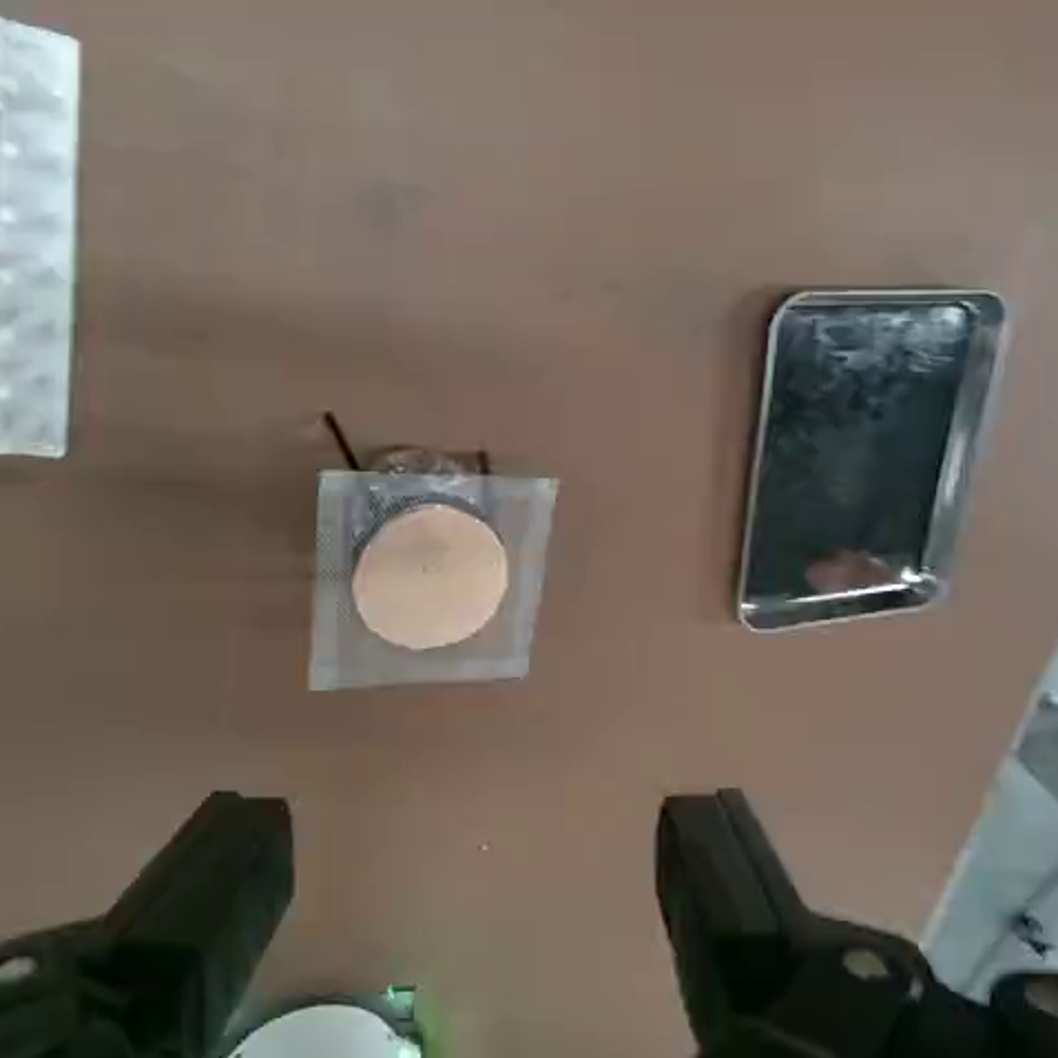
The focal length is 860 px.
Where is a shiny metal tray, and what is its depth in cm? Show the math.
Pixel: (875, 388)
Edge pixels: (850, 617), (890, 291)
Size in pixels = √((890 - 850)² + (617 - 291)²) = 328 px
Physical size ≈ 26.4 cm
Depth = focal length · physical size / size in pixels = 860 · 26.4 / 328 = 69.2 cm
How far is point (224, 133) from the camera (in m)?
0.46
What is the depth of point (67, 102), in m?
0.43
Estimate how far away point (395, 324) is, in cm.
52.8
